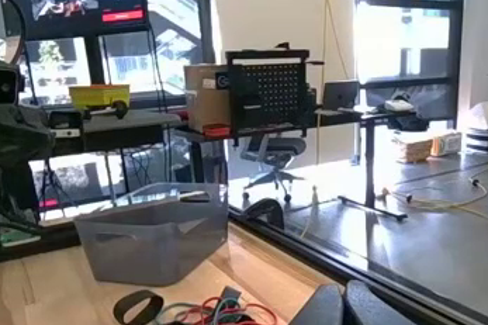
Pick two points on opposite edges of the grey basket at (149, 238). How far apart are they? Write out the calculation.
Actual span ≈ 19.2 cm
Opposite edges: (79, 234), (225, 234)
Span in the image = 225 − 79 = 146 px
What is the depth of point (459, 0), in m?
5.044
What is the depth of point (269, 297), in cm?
51.5
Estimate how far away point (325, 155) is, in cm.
408.0
